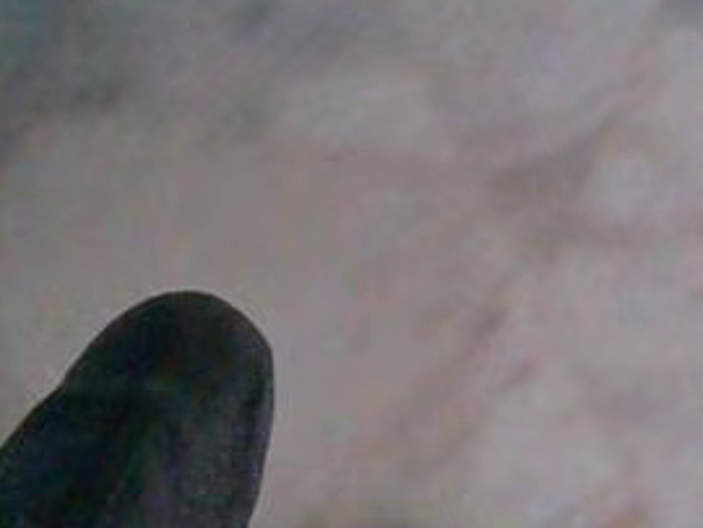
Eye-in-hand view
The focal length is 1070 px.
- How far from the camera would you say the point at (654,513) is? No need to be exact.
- Roughly 66 cm from the viewpoint.
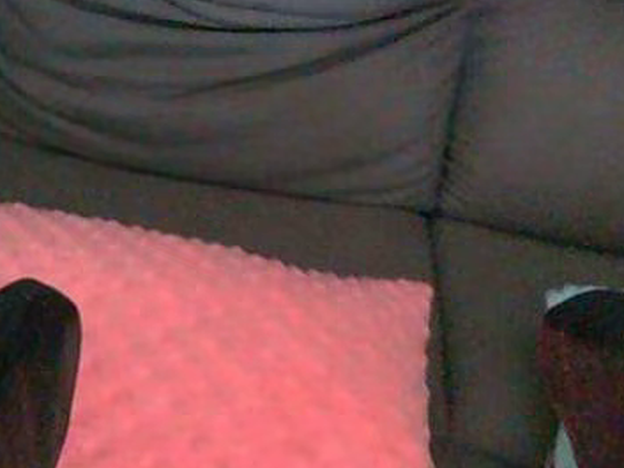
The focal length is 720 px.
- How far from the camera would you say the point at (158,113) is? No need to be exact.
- Roughly 64 cm from the viewpoint.
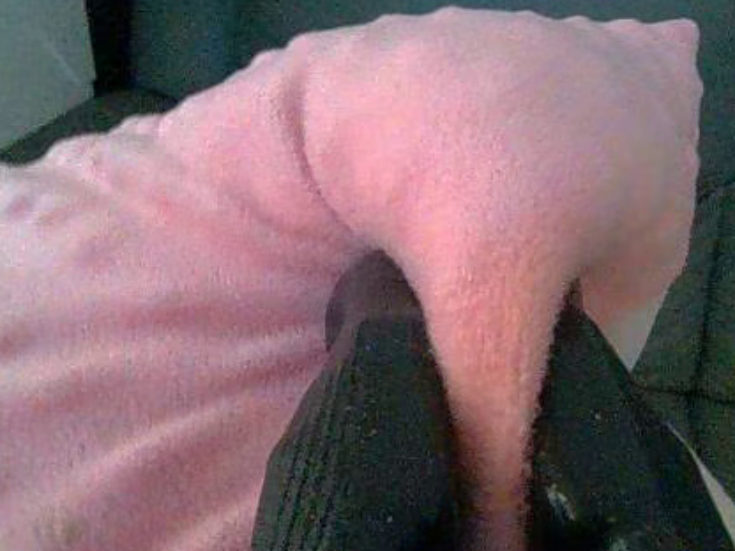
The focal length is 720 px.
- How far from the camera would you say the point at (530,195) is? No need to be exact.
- Roughly 7 cm from the viewpoint.
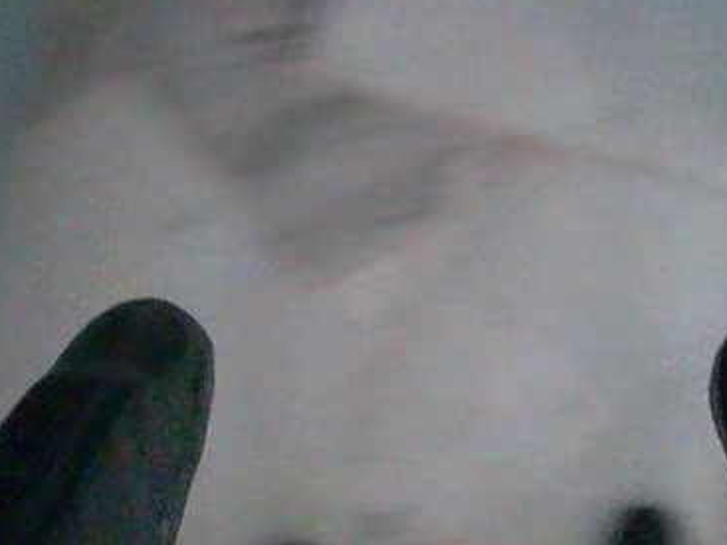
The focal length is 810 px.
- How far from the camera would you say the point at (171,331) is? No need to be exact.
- Roughly 9 cm from the viewpoint.
